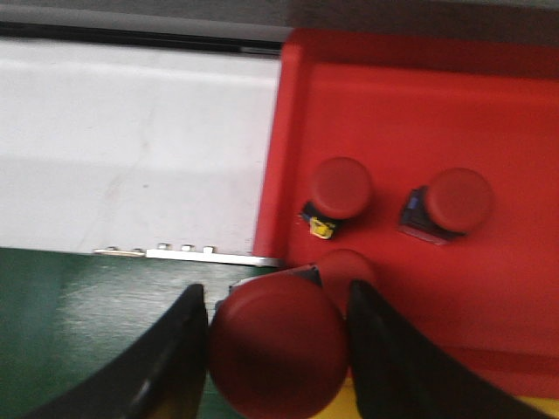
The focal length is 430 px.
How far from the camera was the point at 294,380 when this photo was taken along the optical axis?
99 millimetres

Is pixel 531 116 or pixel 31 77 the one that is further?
pixel 31 77

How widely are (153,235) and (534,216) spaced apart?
0.941ft

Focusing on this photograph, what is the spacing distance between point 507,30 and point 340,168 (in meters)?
0.149

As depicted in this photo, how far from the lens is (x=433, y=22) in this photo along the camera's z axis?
11.17 inches

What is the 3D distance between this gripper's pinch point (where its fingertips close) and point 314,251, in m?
0.202

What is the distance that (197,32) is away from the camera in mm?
353

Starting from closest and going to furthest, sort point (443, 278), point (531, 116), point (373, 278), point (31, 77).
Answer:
point (373, 278)
point (443, 278)
point (531, 116)
point (31, 77)

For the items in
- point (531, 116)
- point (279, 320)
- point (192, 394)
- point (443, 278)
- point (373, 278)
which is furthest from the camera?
point (531, 116)

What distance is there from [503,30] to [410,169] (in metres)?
0.110

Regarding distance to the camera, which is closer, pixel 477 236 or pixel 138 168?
pixel 477 236

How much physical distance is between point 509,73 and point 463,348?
0.213 metres

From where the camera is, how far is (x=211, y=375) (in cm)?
7.3

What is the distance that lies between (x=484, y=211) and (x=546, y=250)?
0.107 m

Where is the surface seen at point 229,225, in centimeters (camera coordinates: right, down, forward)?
(-3.6, 2.0, 32.9)

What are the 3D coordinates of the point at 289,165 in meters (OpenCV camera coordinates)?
(0.009, -0.025, 0.315)

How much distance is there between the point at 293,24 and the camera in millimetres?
304

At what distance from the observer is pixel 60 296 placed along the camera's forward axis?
0.249 metres

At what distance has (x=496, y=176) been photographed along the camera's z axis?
33.1 centimetres

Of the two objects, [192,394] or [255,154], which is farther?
[255,154]

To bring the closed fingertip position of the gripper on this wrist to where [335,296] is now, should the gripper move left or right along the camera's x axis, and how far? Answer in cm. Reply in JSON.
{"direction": "right", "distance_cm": 3.0}

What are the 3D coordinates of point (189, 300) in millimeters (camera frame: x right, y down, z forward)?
(-21, 24, 101)

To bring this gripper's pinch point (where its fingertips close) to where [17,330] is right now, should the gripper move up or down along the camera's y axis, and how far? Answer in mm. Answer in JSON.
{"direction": "down", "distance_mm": 42}

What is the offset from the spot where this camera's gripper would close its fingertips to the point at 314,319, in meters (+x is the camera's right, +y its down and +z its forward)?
(0.006, -0.004, -0.015)

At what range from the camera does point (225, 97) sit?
0.356 meters

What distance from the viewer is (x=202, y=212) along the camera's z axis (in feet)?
1.089

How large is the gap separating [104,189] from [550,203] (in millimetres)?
341
